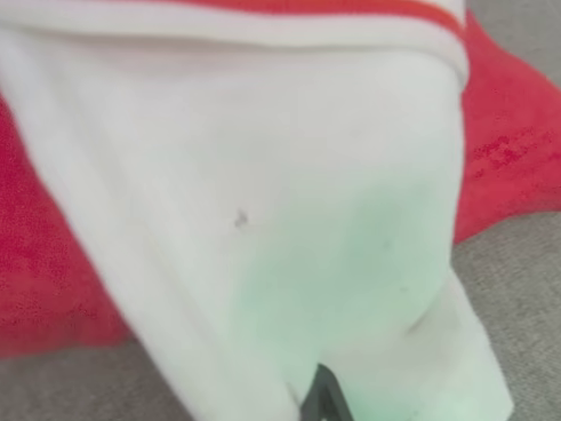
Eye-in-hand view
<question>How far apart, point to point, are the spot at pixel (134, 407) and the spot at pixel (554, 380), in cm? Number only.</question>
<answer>10.3</answer>
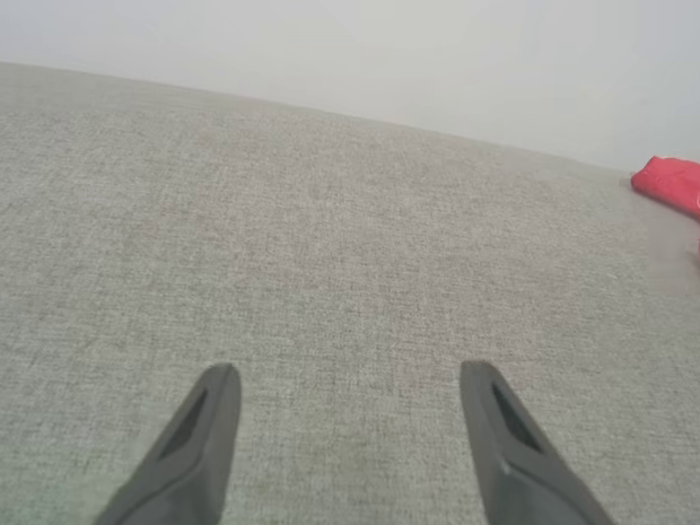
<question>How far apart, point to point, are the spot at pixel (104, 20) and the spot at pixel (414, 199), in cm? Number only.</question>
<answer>40.1</answer>
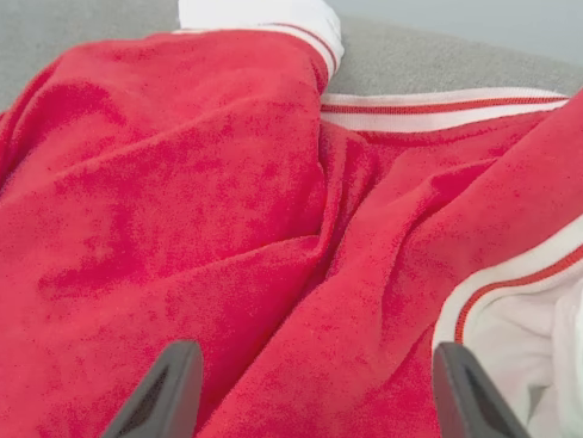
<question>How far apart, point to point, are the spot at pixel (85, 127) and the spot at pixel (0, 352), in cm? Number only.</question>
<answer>8.4</answer>
